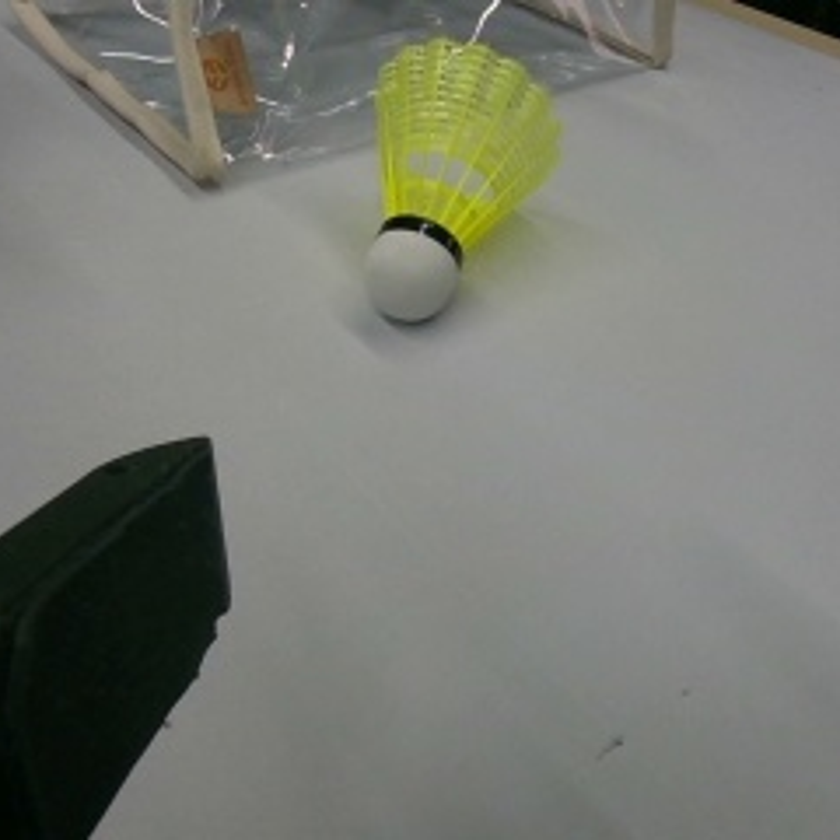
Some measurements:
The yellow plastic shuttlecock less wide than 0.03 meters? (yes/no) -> no
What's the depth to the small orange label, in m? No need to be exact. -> 0.28 meters, roughly.
